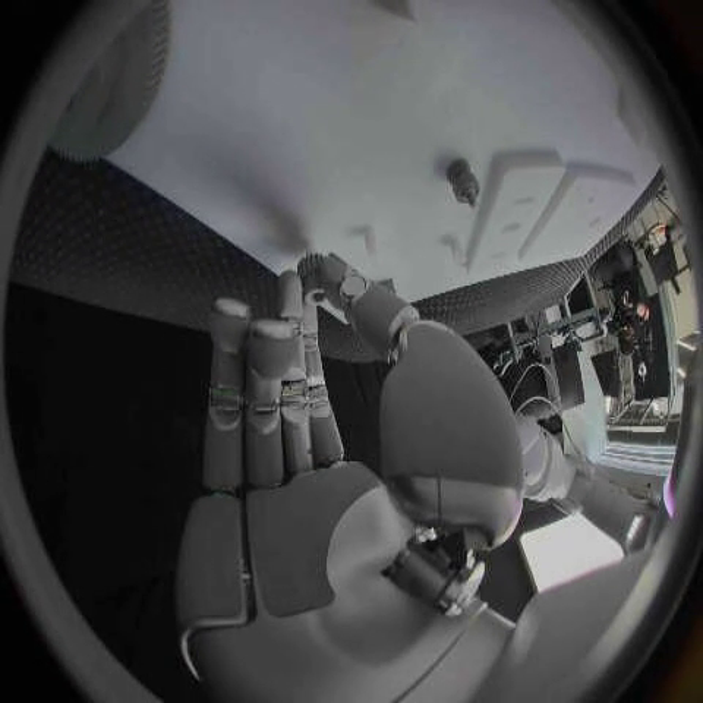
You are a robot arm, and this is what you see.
Input: Along the viewing direction, how far away is point (267, 227)?
Output: 105 millimeters.
Input: Compare point (384, 208) with the board at (337, 134): which one is closer to the camera?
Output: The board at (337, 134).
Input: How far is point (418, 251) from where the picture was taken?
Output: 151 millimeters.
Input: Figure out whether point (355, 230) or point (384, 153) is nearer the camera.
Output: Point (384, 153).
Input: Can you tell how far point (473, 194) is from the camera?
Output: 77 millimeters.
Input: Work out how far point (410, 169) is from the camera's viewpoint.
Output: 83 millimeters.
